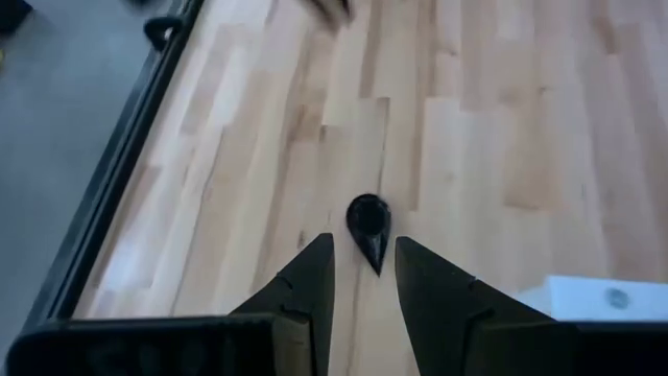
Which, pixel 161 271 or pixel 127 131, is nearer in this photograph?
pixel 161 271

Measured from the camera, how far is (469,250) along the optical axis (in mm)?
345

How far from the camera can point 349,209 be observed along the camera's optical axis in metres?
0.39

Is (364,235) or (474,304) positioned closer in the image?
(474,304)

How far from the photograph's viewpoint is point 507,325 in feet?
0.17

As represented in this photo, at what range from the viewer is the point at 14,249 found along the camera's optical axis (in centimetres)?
160.4

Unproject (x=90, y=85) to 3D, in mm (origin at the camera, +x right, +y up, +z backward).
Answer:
(-1472, 632, -1995)

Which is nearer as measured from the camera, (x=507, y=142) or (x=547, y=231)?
(x=547, y=231)

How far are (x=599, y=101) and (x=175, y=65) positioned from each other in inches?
23.73

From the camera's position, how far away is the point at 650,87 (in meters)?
0.37

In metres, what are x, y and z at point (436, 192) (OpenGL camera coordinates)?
(0.111, -0.002, -0.376)

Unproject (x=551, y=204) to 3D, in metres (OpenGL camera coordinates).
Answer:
(0.221, -0.013, -0.345)

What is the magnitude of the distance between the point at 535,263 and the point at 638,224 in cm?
10.3

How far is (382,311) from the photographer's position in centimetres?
33.9

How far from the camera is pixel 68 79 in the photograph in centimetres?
205.6

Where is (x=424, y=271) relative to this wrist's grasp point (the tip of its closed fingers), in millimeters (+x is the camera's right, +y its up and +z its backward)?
(11, 0, 29)

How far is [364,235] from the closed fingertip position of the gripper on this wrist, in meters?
0.26

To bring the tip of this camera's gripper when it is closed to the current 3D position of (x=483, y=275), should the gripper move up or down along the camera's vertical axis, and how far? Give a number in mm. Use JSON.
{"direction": "down", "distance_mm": 64}

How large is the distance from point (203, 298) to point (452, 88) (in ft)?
1.29

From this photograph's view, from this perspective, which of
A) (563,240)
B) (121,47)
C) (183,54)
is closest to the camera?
(563,240)

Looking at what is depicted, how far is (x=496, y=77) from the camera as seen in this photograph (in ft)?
1.37

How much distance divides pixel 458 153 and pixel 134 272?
0.42m

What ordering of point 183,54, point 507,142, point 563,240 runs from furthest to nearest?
point 183,54, point 507,142, point 563,240

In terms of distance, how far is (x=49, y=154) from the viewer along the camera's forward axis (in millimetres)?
1824

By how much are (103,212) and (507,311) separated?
521mm

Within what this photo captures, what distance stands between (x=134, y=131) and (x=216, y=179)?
169 millimetres

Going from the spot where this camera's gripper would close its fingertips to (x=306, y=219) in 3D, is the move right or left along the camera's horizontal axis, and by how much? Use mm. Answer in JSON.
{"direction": "left", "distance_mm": 46}
